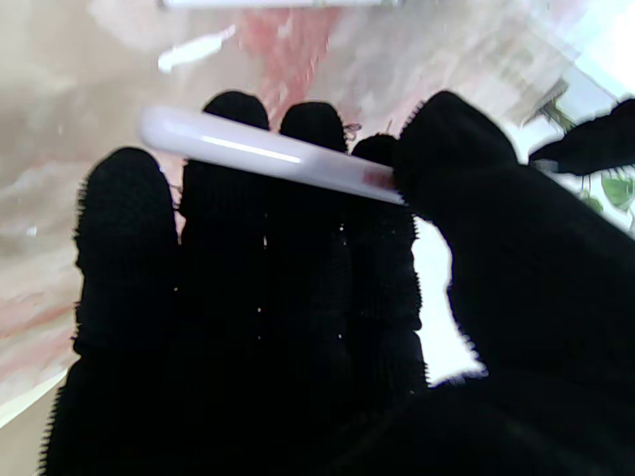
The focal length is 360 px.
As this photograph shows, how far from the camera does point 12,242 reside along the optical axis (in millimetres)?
208

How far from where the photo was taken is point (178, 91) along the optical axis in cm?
19.6

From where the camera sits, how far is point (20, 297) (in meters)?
0.253

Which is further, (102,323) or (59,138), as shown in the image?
(59,138)

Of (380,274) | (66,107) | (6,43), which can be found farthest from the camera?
(66,107)

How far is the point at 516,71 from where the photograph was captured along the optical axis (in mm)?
516

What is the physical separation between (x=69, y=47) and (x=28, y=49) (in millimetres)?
15

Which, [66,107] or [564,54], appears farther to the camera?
[564,54]

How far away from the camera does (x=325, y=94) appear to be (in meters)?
0.283

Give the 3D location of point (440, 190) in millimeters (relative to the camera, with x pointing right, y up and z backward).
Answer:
(23, 9, -70)

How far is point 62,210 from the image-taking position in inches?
8.39

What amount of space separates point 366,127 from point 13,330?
0.365 meters

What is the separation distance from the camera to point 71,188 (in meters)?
0.203

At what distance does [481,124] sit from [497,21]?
36.7 centimetres

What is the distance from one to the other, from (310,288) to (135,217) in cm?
4.4

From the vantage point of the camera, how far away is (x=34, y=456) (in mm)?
355

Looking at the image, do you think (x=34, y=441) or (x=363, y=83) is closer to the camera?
(x=363, y=83)

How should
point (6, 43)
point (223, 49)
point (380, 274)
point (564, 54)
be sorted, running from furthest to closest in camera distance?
1. point (564, 54)
2. point (223, 49)
3. point (6, 43)
4. point (380, 274)

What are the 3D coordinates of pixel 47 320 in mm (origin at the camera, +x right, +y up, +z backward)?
(-233, -71, -298)

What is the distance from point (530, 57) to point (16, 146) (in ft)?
1.925

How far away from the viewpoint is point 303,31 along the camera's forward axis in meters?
0.216

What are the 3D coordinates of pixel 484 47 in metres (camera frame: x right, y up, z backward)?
(0.176, 0.202, -0.389)

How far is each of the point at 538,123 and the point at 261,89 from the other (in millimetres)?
769
